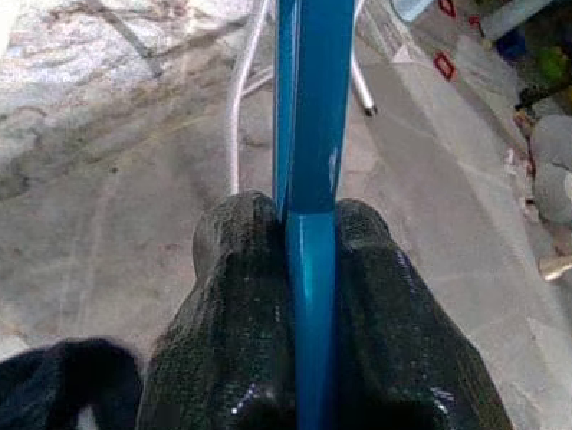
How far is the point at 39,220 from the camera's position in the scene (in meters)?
0.859

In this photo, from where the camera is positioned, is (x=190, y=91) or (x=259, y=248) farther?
(x=190, y=91)

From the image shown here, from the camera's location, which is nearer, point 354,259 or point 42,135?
point 354,259

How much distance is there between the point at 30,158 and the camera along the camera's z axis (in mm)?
880

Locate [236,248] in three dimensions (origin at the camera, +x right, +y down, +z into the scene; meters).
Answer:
(-0.006, 0.004, 0.074)

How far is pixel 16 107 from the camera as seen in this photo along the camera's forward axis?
89.1 centimetres

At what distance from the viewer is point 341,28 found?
0.068 metres

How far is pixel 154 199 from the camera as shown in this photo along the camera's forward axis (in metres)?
0.995

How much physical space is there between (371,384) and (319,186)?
0.025 meters

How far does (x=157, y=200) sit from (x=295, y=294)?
955 mm

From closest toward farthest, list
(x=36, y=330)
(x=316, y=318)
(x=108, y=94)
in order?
1. (x=316, y=318)
2. (x=36, y=330)
3. (x=108, y=94)

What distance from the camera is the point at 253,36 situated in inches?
36.27

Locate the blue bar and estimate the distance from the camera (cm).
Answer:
[312,92], 6.8 cm

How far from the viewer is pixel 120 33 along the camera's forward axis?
3.470ft

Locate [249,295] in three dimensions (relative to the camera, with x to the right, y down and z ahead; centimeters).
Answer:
(-0.4, 0.9, 6.6)

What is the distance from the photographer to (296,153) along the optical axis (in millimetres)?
71

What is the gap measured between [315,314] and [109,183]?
0.934m

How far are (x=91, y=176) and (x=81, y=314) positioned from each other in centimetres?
22.5
